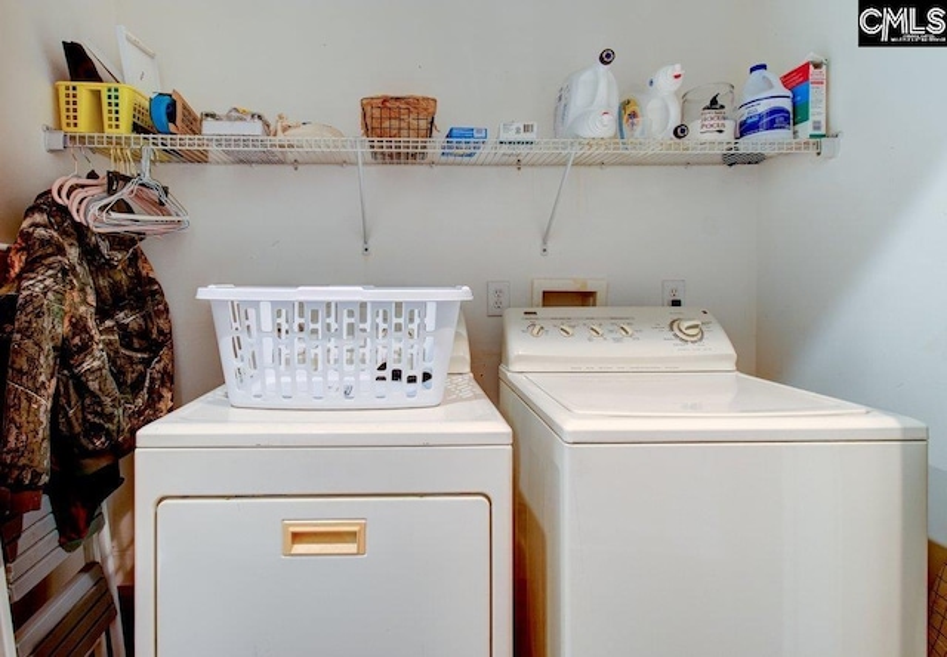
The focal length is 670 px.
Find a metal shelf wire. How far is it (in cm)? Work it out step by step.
Position in the image: (435, 153)
Opposite edges: (45, 141), (832, 153)
Apparent size = √((832 - 45)² + (153 - 141)²) = 787 px
Real size ≈ 215.4 cm
Depth = focal length · real size / apparent size = 670 · 215.4 / 787 = 183.4 cm
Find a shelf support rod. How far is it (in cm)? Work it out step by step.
Position in the image: (557, 203)
Opposite edges: (543, 255), (571, 151)
Apparent size = √((571 - 543)² + (255 - 151)²) = 108 px
Real size ≈ 32.1 cm
Depth = focal length · real size / apparent size = 670 · 32.1 / 108 = 199.1 cm
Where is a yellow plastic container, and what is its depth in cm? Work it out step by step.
Position in the image: (102, 108)
Opposite edges: (59, 102), (150, 114)
Apparent size = √((150 - 59)² + (114 - 102)²) = 92 px
Real size ≈ 22.6 cm
Depth = focal length · real size / apparent size = 670 · 22.6 / 92 = 164.6 cm
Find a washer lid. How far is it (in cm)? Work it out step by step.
Position in the image: (693, 409)
Opposite edges: (500, 397), (927, 429)
Apparent size = √((927 - 500)² + (429 - 397)²) = 428 px
Real size ≈ 82.1 cm
Depth = focal length · real size / apparent size = 670 · 82.1 / 428 = 128.5 cm
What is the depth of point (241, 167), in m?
2.017
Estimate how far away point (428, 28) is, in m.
2.038
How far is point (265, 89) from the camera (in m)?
2.009
